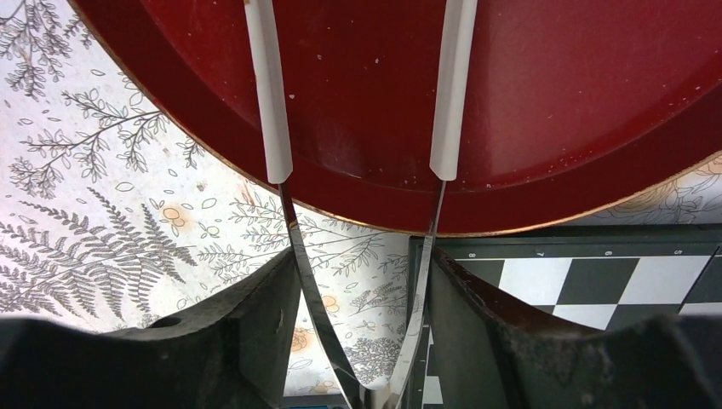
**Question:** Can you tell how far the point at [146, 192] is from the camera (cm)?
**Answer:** 19.9 centimetres

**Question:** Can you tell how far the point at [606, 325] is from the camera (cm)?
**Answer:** 22.1 centimetres

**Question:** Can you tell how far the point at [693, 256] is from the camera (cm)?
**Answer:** 19.1 centimetres

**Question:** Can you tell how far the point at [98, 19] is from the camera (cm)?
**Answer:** 12.9 centimetres

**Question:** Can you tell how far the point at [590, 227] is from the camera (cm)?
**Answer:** 19.3 centimetres

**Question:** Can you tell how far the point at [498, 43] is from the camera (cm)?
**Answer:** 15.0 centimetres

